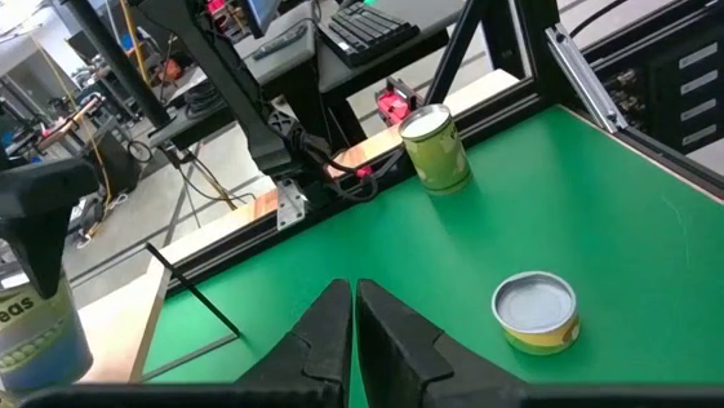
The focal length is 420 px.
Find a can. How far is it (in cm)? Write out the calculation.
Position in the image: (533, 301)
Edges: (519, 274), (558, 351)
Apparent span = √((558 - 519)² + (351 - 274)²) = 86 px
Actual span ≈ 6.8 cm
Distance from the camera = focal length × actual span / apparent span = 420 × 6.8 / 86 = 33.2 cm
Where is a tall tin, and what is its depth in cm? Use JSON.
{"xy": [31, 327], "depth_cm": 32.4}
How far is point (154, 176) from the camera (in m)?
4.01
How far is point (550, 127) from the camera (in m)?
0.54
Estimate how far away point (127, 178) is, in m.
4.04
